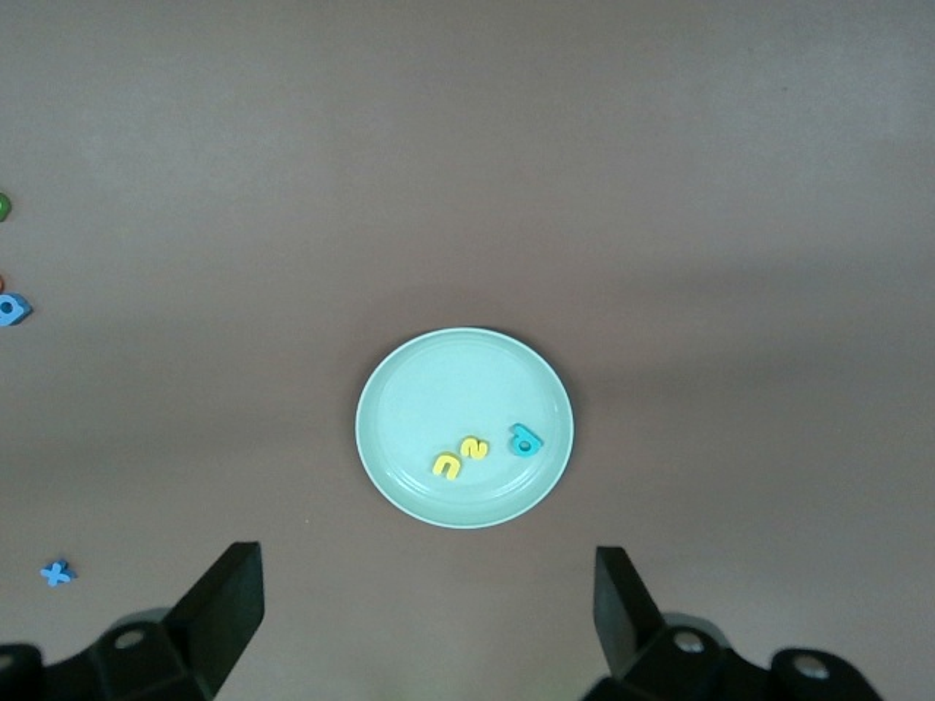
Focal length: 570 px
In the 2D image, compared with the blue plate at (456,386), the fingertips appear lower.
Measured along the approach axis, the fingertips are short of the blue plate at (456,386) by 36.0 cm.
